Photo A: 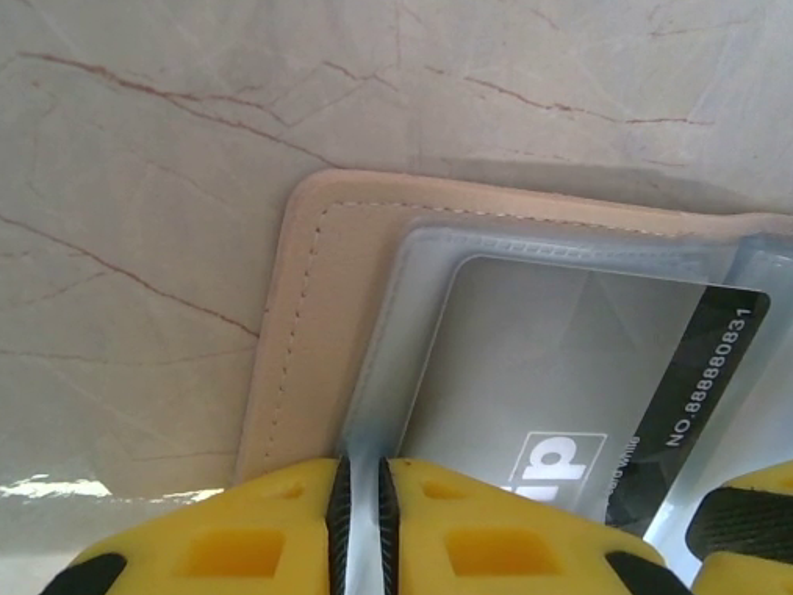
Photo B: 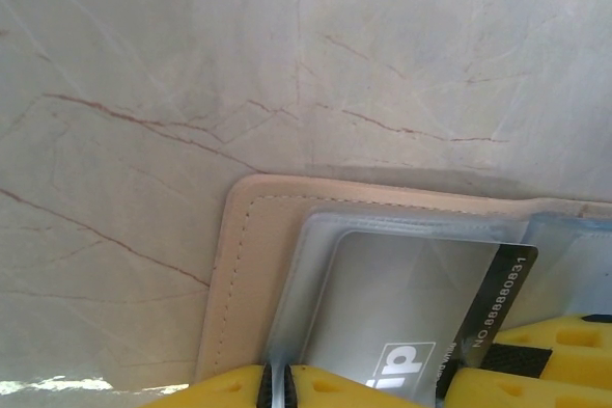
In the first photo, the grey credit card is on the right.
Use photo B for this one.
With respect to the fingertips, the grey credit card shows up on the right side of the frame.
